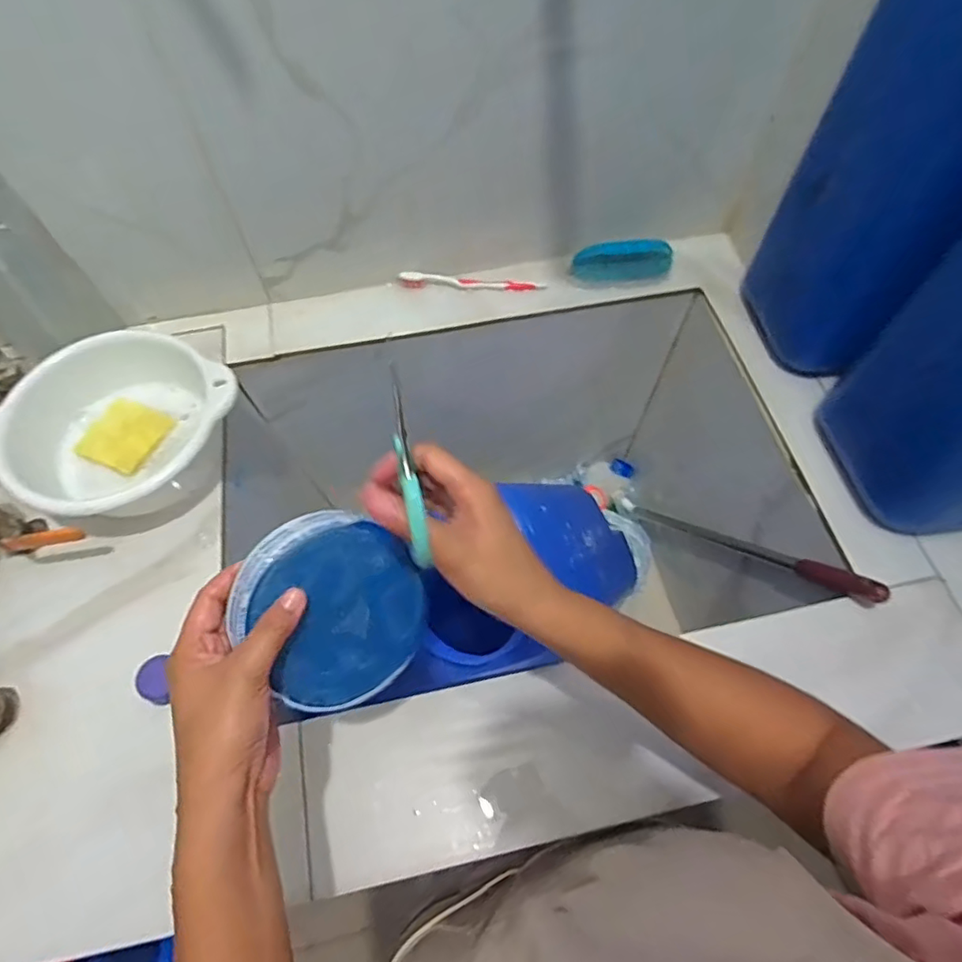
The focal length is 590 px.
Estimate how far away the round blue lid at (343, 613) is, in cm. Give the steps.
Edge pixels: (325, 510), (325, 714)
Real size ≈ 13.0 cm
Size in pixels = 714 - 510 = 204 px
Depth = focal length * real size / size in pixels = 590 * 13.0 / 204 = 37.6 cm
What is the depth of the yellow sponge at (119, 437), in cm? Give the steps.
Edge pixels: (74, 451), (176, 420)
Real size ≈ 10.9 cm
Size in pixels = sqrt((176 - 74)^2 + (451 - 420)^2) = 107 px
Depth = focal length * real size / size in pixels = 590 * 10.9 / 107 = 60.1 cm
